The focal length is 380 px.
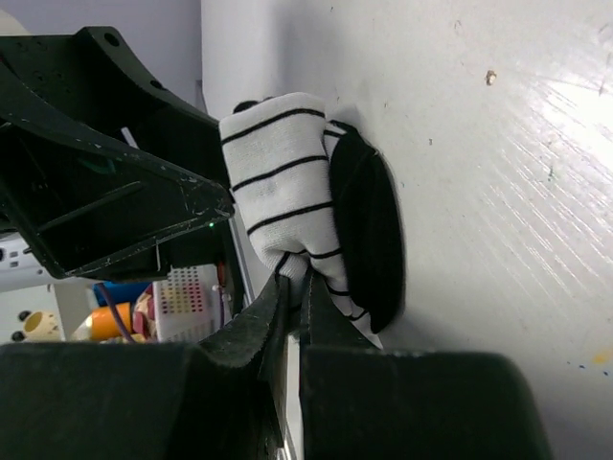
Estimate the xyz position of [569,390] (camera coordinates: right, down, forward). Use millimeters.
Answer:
(46, 29, 68)

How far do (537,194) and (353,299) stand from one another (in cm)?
7.4

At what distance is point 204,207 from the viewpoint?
0.472 ft

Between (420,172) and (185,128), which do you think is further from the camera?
(185,128)

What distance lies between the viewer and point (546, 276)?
69 millimetres

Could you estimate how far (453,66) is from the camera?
0.08m

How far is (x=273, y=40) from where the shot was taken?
202 millimetres

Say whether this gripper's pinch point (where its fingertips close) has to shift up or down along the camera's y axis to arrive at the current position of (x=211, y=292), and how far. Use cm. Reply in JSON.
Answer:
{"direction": "down", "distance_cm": 11.4}

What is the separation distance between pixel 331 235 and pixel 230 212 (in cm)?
4.3

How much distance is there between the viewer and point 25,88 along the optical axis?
144mm

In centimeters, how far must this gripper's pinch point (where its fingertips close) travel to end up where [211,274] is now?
66.8

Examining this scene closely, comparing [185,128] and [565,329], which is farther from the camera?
[185,128]

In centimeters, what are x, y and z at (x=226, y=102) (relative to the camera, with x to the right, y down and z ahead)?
(-8.6, -12.3, 36.6)

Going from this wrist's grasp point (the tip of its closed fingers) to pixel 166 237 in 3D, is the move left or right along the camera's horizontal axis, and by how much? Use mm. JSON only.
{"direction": "left", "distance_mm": 54}

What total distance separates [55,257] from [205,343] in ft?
0.38

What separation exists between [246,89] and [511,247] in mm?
241

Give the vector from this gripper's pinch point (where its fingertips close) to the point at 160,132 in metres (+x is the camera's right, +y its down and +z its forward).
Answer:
(-0.074, -0.068, 0.045)

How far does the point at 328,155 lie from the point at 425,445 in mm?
108

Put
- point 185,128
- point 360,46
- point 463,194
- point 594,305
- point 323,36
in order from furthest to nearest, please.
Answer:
point 185,128 → point 323,36 → point 360,46 → point 463,194 → point 594,305

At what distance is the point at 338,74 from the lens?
136 millimetres

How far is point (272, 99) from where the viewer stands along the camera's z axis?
0.413 ft

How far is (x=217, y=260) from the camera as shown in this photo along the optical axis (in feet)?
1.47

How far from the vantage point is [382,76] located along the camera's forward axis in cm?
11.0

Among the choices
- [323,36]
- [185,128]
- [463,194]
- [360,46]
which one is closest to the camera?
[463,194]

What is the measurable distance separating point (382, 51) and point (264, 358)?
91mm

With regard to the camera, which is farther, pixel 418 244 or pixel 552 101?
pixel 418 244

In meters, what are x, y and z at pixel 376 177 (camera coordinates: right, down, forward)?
(0.019, -0.015, 0.115)
